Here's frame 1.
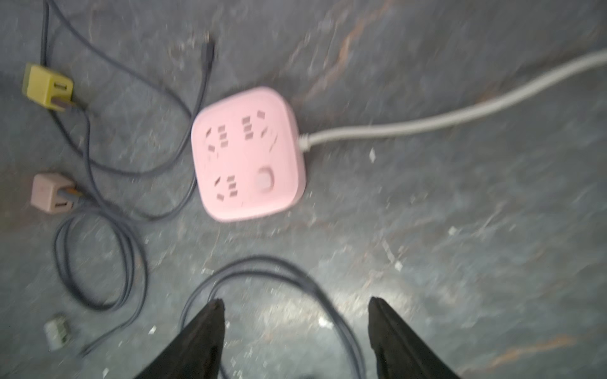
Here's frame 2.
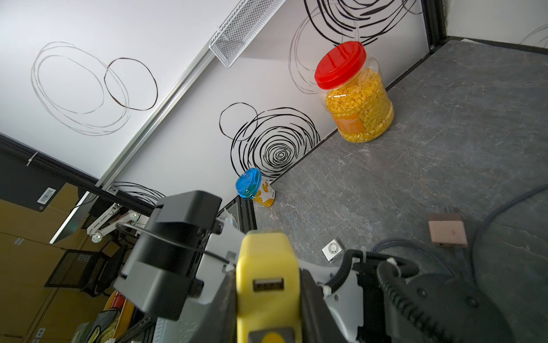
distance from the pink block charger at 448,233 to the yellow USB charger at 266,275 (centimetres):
36
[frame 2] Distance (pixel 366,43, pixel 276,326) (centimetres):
66
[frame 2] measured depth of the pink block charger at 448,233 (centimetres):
29
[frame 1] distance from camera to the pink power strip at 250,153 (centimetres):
18
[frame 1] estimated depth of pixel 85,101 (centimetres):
28
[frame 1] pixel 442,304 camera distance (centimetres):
17
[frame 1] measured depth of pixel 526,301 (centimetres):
15
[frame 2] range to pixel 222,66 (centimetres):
50
